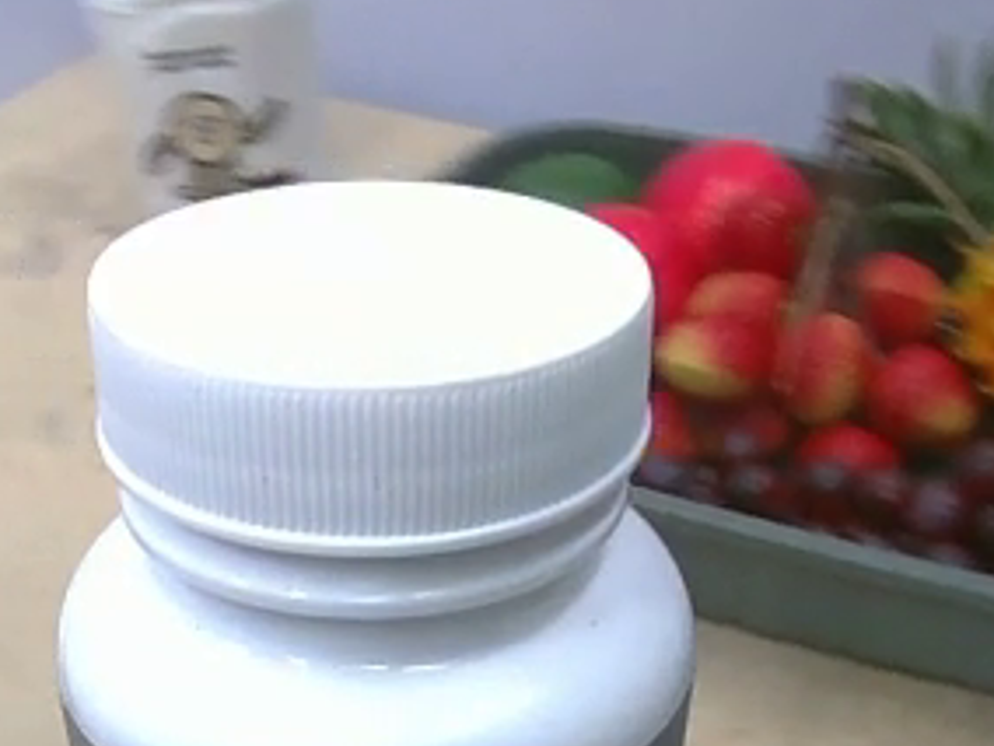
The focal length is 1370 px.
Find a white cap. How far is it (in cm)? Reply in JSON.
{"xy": [341, 365], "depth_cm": 8.1}
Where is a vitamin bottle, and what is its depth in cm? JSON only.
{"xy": [379, 628], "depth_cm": 8.7}
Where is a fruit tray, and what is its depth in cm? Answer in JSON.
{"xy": [939, 621], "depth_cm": 43.2}
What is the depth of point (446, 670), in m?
0.090
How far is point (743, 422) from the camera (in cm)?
50.3
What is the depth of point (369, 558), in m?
0.083
